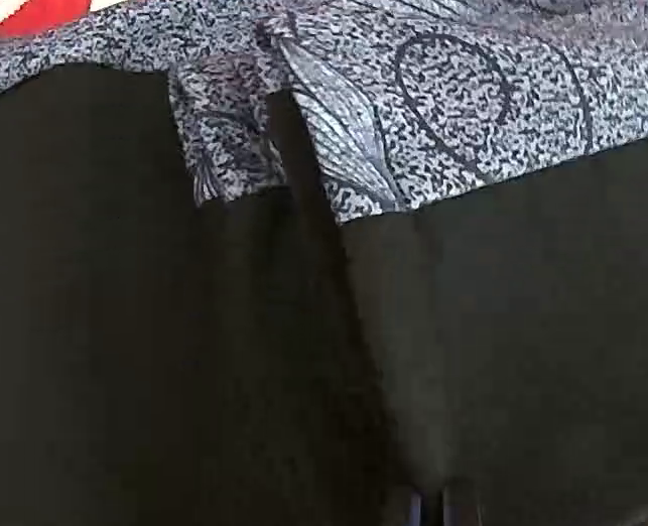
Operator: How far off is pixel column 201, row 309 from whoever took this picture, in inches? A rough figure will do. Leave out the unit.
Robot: 5
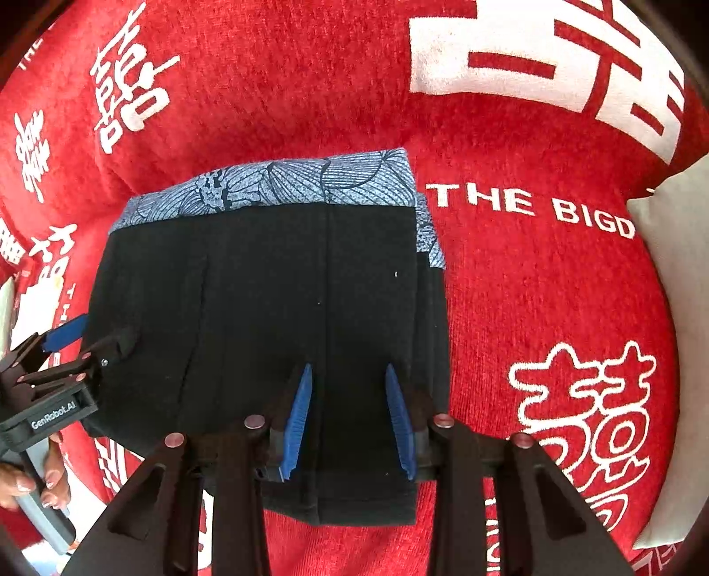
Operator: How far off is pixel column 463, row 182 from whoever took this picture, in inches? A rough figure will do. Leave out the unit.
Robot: 7
